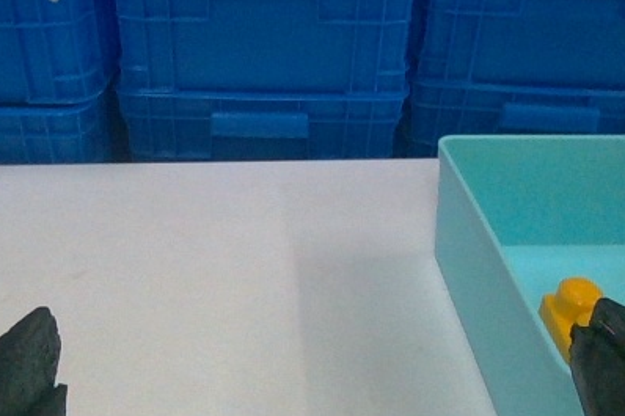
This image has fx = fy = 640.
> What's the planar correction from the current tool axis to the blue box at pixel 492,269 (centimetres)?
Right 12.1 cm, down 16.5 cm.
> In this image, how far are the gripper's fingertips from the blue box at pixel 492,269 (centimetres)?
Roughly 29.3 cm.
